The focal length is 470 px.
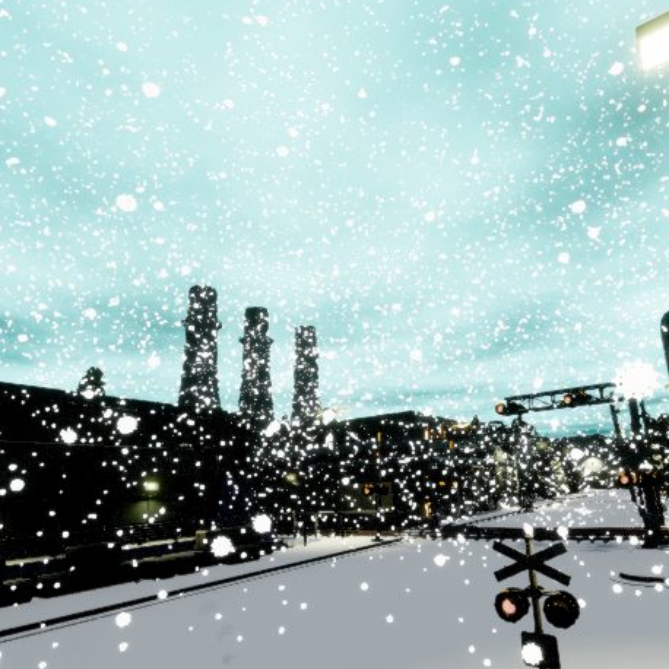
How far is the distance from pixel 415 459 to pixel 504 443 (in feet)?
104

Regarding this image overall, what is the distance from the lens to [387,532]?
36.4m

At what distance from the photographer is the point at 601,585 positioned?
1598cm

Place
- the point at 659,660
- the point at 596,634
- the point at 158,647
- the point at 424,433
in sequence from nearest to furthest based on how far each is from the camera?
the point at 659,660 < the point at 596,634 < the point at 158,647 < the point at 424,433

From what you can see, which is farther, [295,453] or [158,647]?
[295,453]

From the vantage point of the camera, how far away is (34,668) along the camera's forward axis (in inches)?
457

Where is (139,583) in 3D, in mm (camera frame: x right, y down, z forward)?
(-8704, 11351, 20884)

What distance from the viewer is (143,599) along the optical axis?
1782 cm

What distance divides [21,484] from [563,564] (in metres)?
22.0

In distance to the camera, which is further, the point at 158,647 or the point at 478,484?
the point at 478,484

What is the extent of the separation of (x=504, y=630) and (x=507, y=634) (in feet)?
1.26

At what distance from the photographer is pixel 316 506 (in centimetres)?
4416

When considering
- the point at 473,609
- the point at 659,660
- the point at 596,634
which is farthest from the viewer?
the point at 473,609

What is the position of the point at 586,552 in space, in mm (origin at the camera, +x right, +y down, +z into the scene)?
(13624, 11852, 23070)

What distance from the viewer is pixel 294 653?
36.8 ft

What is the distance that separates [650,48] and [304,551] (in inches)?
1129

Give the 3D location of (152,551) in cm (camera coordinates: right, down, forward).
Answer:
(-907, 1108, 2347)

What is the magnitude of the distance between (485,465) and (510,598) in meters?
53.4

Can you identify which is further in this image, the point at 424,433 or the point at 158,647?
the point at 424,433

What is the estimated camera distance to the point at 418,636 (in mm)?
11798

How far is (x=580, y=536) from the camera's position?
2812cm

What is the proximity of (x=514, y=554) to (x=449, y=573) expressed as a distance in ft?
52.8

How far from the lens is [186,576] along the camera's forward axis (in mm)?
22038
